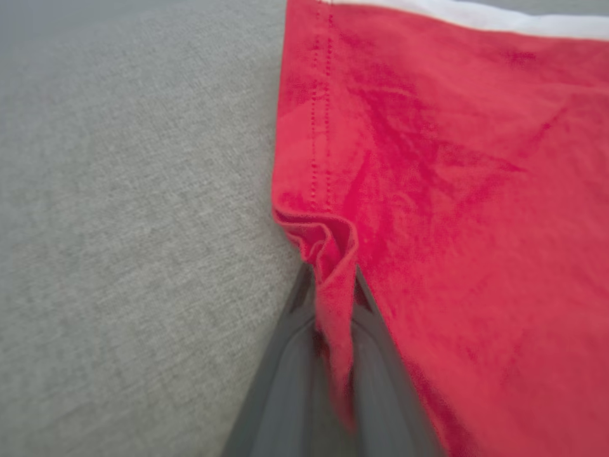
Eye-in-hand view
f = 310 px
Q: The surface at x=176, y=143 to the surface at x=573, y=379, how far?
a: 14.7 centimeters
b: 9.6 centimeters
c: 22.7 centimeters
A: a
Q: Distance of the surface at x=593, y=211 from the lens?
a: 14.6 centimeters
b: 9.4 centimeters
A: b
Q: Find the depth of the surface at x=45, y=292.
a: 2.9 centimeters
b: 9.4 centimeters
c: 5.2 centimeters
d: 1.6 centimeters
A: b
